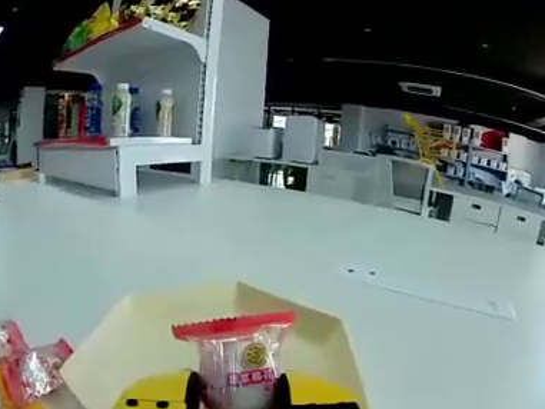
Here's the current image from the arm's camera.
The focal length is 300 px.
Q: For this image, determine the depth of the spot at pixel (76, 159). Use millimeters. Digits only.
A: 837
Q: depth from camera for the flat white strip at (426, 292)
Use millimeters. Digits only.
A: 369
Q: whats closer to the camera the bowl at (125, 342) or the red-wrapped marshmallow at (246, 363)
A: red-wrapped marshmallow
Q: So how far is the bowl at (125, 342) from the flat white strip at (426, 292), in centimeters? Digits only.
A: 37.4
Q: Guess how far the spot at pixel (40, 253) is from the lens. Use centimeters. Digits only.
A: 35.4
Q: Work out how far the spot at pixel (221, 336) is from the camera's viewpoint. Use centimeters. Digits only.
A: 10.3
